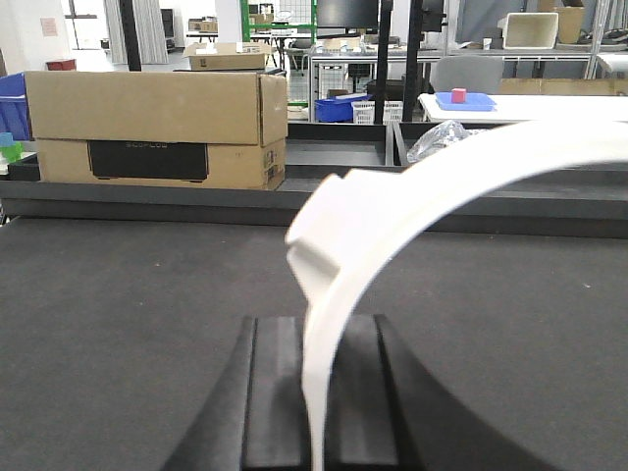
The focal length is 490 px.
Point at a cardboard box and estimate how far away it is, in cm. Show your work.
Pixel: (108, 162)
Edge pixels: (39, 164), (284, 164)
Size in pixels = 284 - 39 = 245 px
Physical size ~ 49.5 cm
Distance from the camera = focal length * physical size / size in pixels = 490 * 49.5 / 245 = 99.0 cm
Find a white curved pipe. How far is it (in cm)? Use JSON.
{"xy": [360, 216], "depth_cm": 8.7}
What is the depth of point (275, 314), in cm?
69.9
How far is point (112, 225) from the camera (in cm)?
97.8
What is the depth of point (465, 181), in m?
0.08
